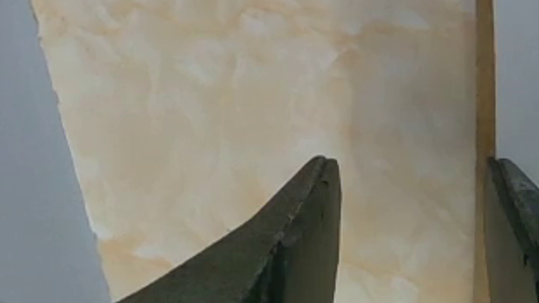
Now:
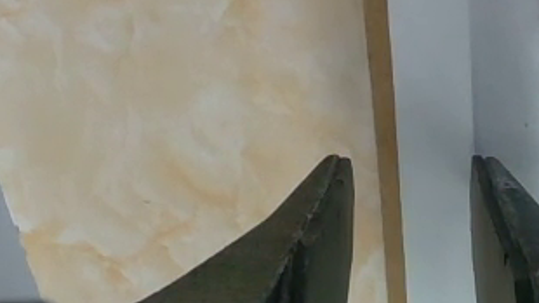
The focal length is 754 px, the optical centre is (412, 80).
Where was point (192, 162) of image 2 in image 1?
hidden
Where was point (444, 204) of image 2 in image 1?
hidden
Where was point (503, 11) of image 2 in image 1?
out of view
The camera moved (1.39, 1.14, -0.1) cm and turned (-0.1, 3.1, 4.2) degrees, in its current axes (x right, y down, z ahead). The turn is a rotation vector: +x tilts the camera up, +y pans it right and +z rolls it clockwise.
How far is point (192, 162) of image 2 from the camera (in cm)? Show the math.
Match in image 1: hidden, so can't triangulate
Depth by eye ≈ 18.6 cm
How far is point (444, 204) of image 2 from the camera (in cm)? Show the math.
Match in image 1: hidden, so can't triangulate
Depth by eye ≈ 16.1 cm
